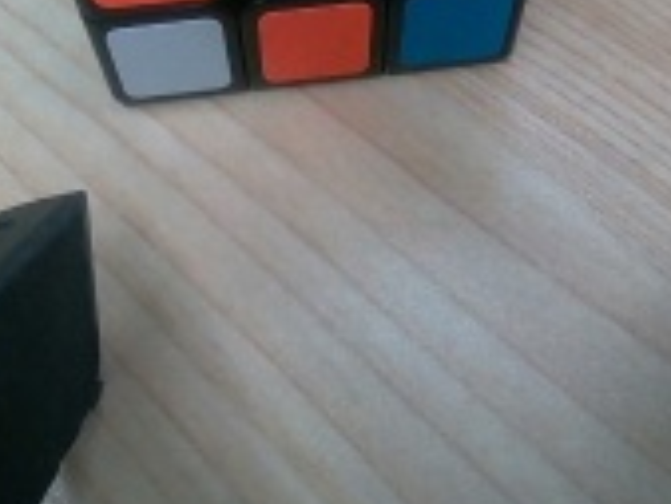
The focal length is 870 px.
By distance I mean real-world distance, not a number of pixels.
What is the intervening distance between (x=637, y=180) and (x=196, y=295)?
0.194 ft

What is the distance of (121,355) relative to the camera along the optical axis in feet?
0.341

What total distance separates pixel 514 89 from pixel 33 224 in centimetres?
6.9

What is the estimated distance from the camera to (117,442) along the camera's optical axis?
3.92 inches

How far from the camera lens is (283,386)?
10.2 cm

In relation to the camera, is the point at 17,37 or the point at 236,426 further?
the point at 17,37

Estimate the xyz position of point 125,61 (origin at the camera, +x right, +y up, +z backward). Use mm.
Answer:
(-27, 24, -109)

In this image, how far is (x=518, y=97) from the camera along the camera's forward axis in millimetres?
119

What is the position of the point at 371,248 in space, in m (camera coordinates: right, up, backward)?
(0.005, 0.001, -0.109)

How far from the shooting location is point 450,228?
0.362 ft

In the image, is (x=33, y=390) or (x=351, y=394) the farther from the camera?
(x=351, y=394)

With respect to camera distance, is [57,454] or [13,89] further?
[13,89]

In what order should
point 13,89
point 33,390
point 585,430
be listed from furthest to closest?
point 13,89 > point 585,430 > point 33,390

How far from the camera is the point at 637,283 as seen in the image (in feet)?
0.350

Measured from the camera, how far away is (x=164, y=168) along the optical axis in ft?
0.376

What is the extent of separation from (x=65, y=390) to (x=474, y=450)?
0.149ft

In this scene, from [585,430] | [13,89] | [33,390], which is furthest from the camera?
[13,89]

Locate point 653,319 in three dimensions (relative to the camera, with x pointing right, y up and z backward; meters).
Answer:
(0.039, -0.008, -0.105)

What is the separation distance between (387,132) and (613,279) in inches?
1.38

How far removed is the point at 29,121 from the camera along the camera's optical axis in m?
0.118

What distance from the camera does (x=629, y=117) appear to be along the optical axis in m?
0.117

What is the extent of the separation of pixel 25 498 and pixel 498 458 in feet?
0.166
